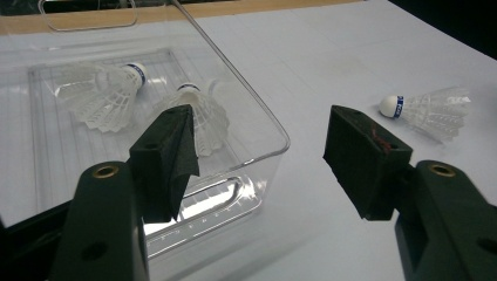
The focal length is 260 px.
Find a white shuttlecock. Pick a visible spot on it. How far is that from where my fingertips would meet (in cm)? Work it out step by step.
Where the fingertips would meet: at (260, 129), depth ≈ 10.8 cm
White shuttlecock: at (97, 87), depth ≈ 22.7 cm
Ahead = object depth - fingertip depth = 22.7 - 10.8 = 11.9 cm
Right of the fingertips ≈ -14.1 cm
Down from the fingertips ≈ -4.4 cm
Total distance = √(ahead² + right² + down²) = √(11.9² + (-14.1)² + (-4.4)²) = 19.0 cm
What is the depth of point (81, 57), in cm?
29.8
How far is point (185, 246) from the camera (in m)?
0.176
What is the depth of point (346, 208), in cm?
21.7
